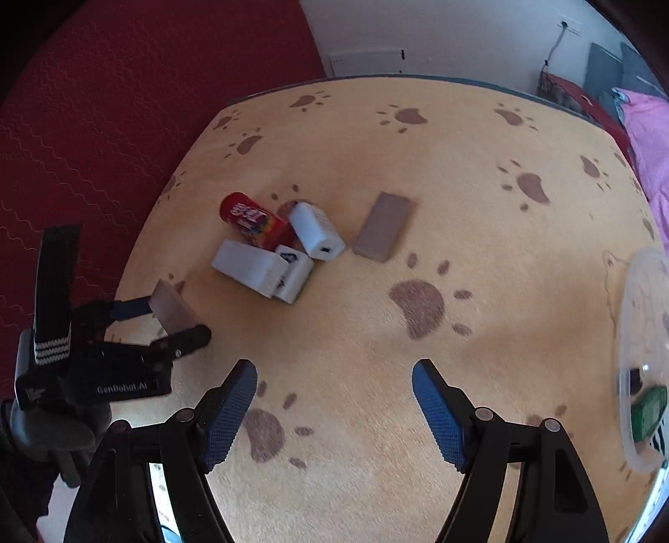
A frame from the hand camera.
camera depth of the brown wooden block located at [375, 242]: 0.190 metres
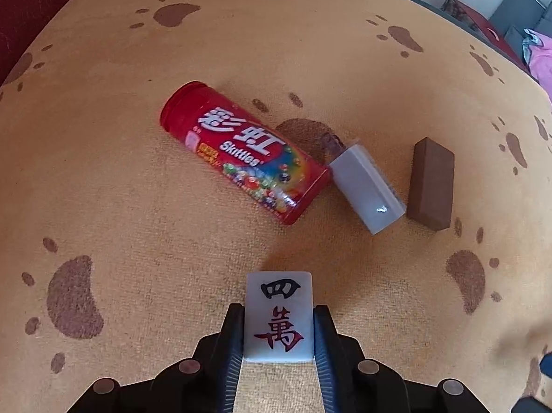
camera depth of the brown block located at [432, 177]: 0.159 metres
